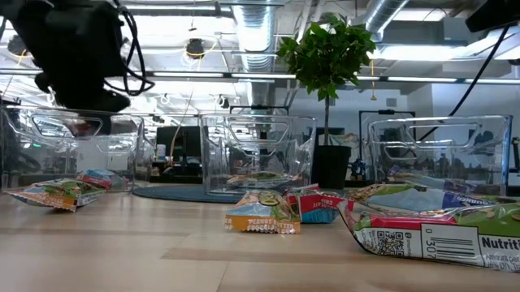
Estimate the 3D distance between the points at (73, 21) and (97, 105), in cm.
10.8
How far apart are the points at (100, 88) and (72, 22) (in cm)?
13.0
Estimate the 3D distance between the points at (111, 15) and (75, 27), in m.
0.049
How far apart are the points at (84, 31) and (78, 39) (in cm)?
1.6
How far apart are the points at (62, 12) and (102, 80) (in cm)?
11.8
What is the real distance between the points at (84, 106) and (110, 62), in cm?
9.4
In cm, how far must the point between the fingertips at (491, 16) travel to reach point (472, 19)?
1.6
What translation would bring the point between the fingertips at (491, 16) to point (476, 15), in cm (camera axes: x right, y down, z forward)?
0.2, -0.8, 1.5
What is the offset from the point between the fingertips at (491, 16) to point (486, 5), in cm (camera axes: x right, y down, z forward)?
0.7, -1.4, 1.3
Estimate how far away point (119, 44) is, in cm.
35.9
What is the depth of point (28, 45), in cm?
34.9
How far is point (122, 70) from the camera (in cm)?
44.8
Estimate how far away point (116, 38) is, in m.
0.354
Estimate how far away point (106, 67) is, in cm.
42.4
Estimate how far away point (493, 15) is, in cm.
18.4
